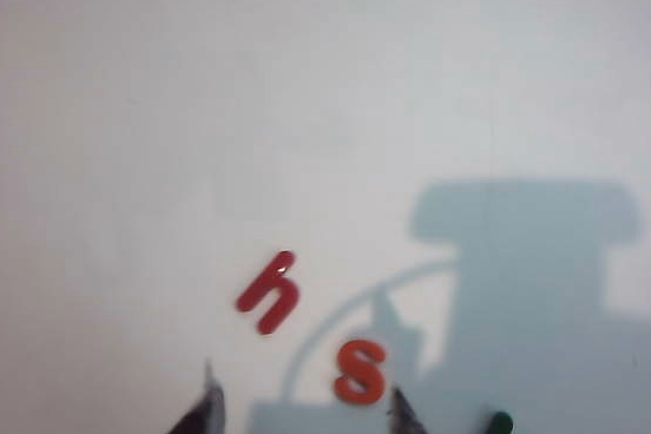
The axial distance from the jaws to the orange-red letter at (360, 356) is 88 millimetres.
Compared with the fingertips, the orange-red letter at (360, 356) sits off to the side by 9 millimetres right.
